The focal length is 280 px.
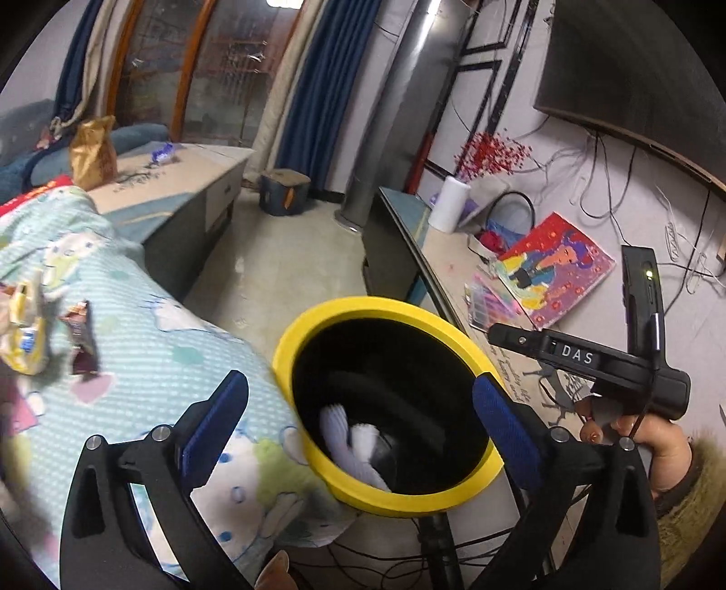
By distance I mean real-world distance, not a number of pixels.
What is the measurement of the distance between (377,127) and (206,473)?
5.768 feet

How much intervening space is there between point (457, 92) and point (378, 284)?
136.0 cm

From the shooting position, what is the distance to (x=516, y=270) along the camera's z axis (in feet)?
2.410

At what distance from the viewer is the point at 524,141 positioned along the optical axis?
82.6cm

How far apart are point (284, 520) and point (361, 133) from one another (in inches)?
83.35

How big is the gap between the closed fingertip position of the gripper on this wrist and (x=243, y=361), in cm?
10.4

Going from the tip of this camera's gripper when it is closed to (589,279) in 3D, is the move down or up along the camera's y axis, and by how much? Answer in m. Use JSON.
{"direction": "up", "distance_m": 0.082}

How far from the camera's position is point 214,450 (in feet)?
0.240

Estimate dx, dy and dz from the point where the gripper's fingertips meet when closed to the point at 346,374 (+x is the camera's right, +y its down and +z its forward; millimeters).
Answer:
(-21, 79, 274)

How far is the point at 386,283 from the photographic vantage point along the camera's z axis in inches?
38.10

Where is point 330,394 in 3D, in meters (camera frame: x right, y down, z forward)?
(-0.048, 0.151, 0.419)

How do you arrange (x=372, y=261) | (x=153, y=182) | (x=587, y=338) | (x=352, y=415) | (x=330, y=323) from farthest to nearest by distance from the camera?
(x=372, y=261), (x=153, y=182), (x=587, y=338), (x=352, y=415), (x=330, y=323)

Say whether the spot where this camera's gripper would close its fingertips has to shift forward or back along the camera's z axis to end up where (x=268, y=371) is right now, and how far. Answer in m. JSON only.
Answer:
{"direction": "forward", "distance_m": 0.075}

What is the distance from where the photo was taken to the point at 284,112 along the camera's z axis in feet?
4.981

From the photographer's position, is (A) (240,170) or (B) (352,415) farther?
(A) (240,170)

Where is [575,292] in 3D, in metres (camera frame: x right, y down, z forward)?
(0.548, -0.014, 0.558)

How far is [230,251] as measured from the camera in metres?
1.233

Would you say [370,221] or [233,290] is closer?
[233,290]

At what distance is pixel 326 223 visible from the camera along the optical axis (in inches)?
69.62

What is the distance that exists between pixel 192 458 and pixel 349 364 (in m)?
0.339

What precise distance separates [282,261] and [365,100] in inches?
51.94

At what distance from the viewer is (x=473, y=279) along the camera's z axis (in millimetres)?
711

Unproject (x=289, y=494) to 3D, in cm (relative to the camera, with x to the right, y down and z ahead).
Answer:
(-4.1, 11.3, 12.7)

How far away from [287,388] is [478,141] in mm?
1059

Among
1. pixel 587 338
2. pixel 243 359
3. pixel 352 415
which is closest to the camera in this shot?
pixel 243 359

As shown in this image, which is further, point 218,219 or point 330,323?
point 218,219

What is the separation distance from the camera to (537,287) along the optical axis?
25.90 inches
